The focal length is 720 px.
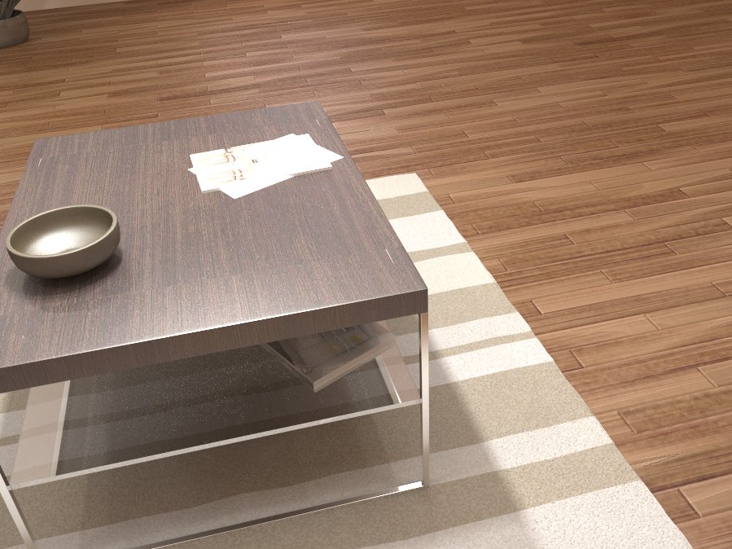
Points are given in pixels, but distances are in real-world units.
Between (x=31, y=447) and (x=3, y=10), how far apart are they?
471cm

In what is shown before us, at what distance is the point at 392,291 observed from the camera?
4.47 feet

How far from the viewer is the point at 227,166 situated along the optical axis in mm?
1865

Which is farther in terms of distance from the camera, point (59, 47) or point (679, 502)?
point (59, 47)

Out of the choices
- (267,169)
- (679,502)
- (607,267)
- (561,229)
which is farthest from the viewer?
(561,229)

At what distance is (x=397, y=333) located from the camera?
2149 mm

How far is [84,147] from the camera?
6.71 ft

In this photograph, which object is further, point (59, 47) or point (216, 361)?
point (59, 47)

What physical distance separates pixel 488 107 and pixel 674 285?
1.70m

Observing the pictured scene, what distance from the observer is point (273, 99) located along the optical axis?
3.97 m

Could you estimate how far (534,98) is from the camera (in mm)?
3762

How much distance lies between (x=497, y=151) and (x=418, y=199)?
1.95 ft

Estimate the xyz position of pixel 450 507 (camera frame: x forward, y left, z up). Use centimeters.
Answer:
(161, -19, -52)

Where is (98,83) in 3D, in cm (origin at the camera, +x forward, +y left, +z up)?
(440, 164, 117)

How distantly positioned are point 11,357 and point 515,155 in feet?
7.92

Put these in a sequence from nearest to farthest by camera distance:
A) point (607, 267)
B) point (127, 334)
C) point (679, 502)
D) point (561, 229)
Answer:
1. point (127, 334)
2. point (679, 502)
3. point (607, 267)
4. point (561, 229)

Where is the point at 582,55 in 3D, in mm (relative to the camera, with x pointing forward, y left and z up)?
(4327, -1296, 1309)

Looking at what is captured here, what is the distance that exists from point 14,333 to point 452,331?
123 centimetres

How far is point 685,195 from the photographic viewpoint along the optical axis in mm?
2794

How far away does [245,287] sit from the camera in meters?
1.40

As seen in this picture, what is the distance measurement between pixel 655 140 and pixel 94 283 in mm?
2644

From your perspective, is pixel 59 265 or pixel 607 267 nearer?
pixel 59 265

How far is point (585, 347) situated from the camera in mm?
2065
